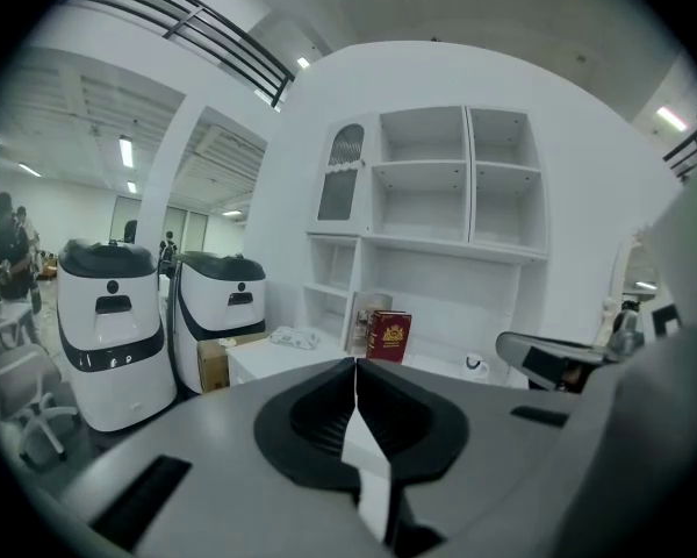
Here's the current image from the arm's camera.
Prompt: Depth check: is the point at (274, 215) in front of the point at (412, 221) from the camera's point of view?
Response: no

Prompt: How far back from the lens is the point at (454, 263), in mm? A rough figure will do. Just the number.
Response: 737

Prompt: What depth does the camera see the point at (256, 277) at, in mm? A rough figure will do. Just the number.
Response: 1094

